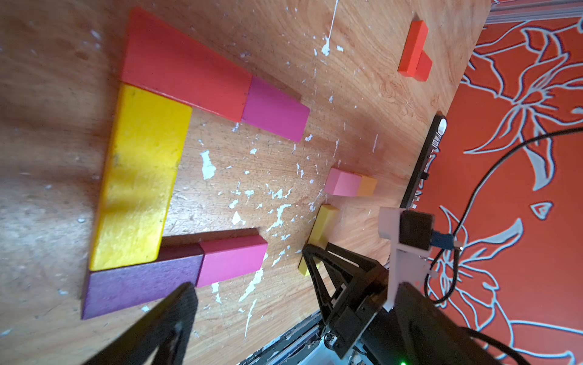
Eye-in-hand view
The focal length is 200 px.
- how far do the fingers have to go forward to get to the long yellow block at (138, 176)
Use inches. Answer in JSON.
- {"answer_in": 1.2}
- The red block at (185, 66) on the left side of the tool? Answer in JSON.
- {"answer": true}
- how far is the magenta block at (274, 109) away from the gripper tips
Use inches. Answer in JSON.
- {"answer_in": 4.3}
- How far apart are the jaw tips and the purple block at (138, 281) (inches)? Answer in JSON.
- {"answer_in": 3.8}
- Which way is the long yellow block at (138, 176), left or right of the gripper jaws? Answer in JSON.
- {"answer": "left"}
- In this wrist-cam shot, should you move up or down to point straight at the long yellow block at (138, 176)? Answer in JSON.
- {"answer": "up"}
